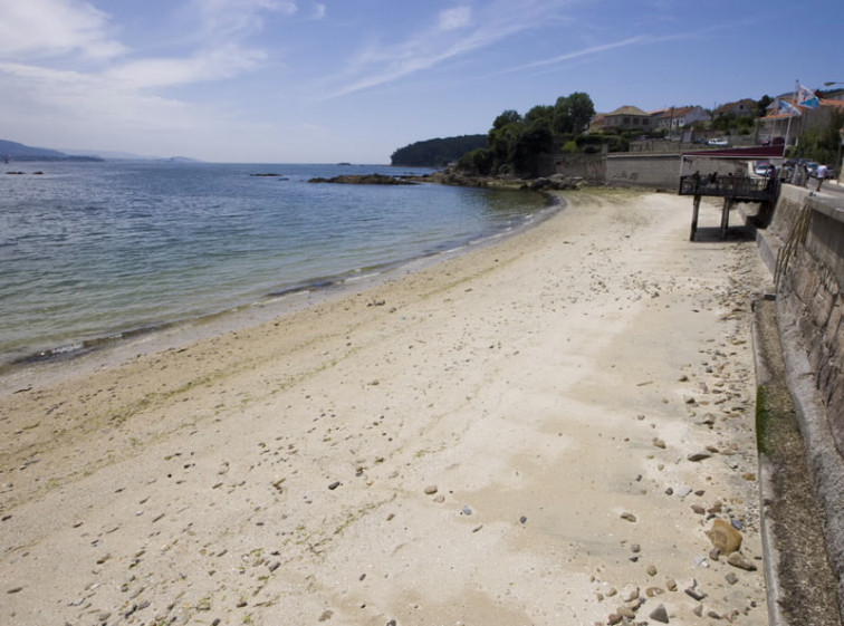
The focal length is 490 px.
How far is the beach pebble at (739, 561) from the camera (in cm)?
414.1
